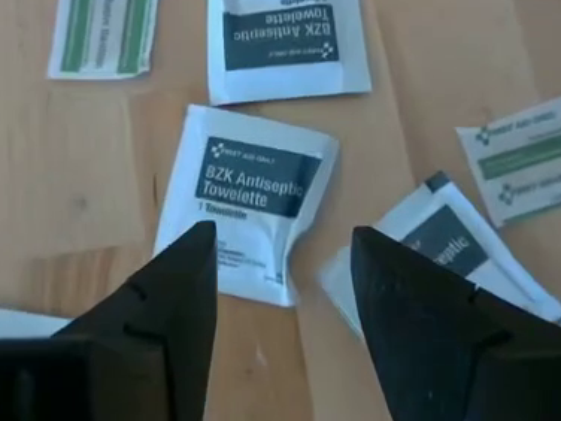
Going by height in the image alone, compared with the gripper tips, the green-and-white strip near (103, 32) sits higher.
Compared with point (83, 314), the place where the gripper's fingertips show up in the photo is higher.
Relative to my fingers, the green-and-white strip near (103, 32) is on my left.
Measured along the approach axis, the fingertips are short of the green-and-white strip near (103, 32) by 72mm.
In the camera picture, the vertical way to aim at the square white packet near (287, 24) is up.
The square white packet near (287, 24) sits 161mm from the camera.
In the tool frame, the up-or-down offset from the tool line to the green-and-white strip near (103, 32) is 41mm up.
